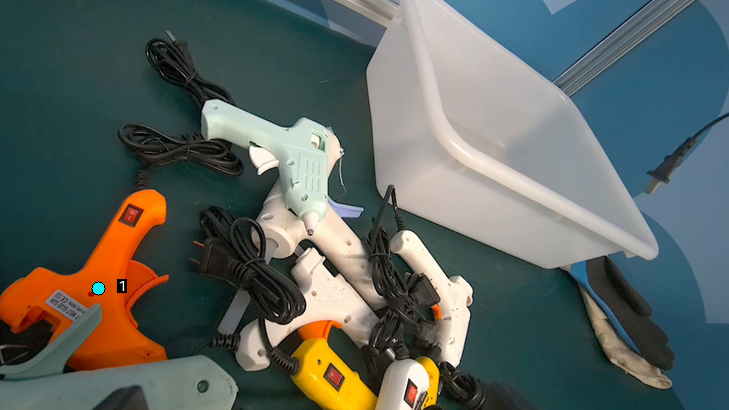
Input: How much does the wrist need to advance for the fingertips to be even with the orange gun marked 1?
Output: I'd say 3.5 inches.
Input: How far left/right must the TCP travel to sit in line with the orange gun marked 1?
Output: About 4.9 inches to the left, I think.
